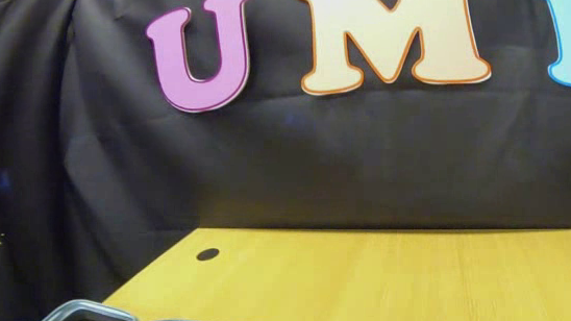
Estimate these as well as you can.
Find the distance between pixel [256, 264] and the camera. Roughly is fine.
Approximately 63 cm.

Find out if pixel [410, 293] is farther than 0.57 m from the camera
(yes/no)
no

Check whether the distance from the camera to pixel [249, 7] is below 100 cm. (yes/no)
yes

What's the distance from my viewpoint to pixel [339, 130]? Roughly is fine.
Around 66 cm.

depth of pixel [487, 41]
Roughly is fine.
It's about 53 cm away.

